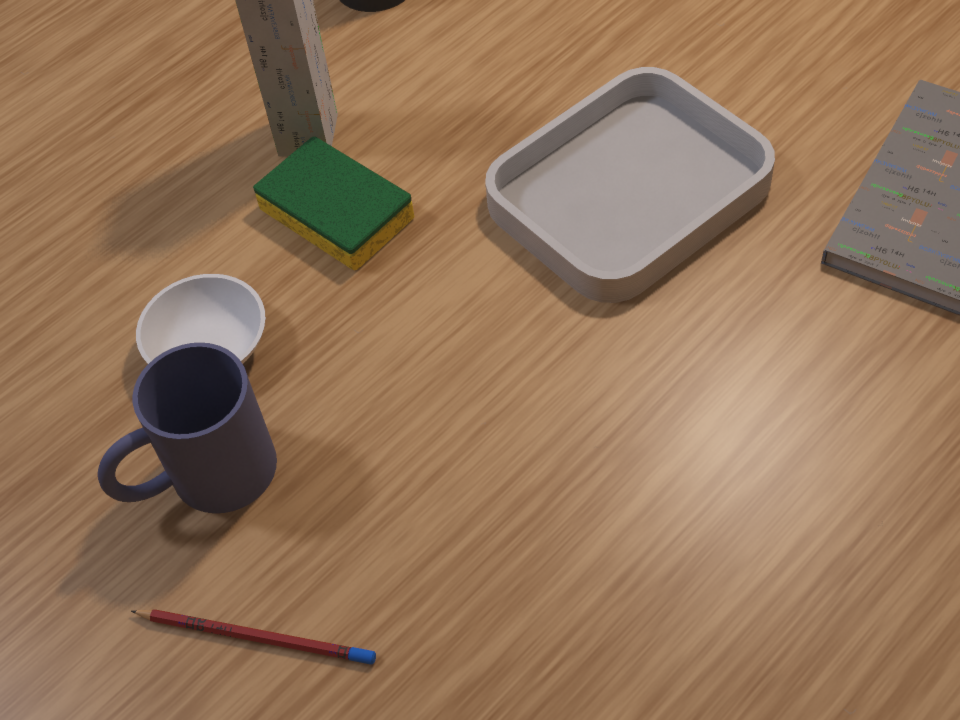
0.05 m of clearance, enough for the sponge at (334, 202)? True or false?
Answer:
False
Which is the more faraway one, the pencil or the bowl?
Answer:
The bowl
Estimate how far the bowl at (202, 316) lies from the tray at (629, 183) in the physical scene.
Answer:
0.311 m
